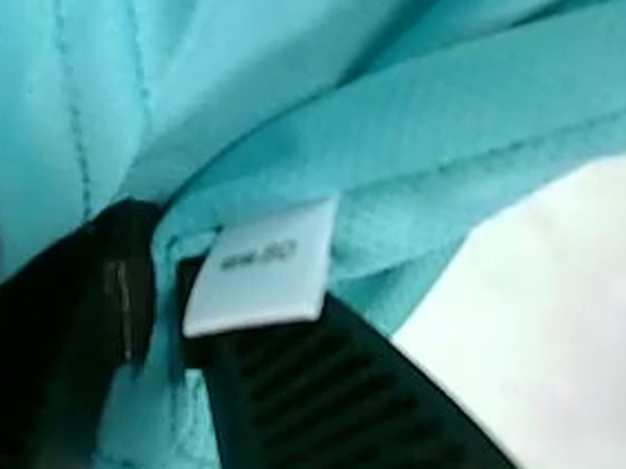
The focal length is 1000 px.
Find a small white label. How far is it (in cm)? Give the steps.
Position in the image: (263, 265)
Opposite edges: (194, 280), (330, 258)
Size in pixels = √((330 − 194)² + (280 − 258)²) = 138 px
True size ≈ 1.6 cm
Depth = focal length × true size ÷ size in pixels = 1000 × 1.6 ÷ 138 = 11.6 cm
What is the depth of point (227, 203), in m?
0.122
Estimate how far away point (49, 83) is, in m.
0.113
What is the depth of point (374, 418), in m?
0.089
